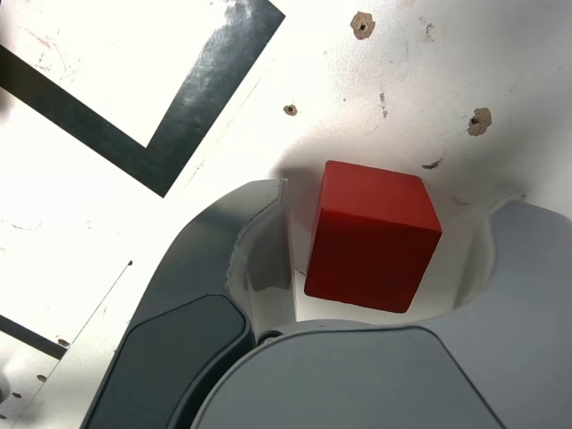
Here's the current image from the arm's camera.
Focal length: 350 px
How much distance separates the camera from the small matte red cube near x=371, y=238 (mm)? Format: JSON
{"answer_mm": 115}

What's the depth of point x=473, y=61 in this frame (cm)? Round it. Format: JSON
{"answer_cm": 12}

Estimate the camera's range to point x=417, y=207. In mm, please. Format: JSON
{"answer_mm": 121}

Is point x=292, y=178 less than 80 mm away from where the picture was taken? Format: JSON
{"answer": false}

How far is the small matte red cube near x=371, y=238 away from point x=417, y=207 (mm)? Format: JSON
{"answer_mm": 21}

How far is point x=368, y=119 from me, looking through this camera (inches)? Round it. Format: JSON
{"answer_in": 5}

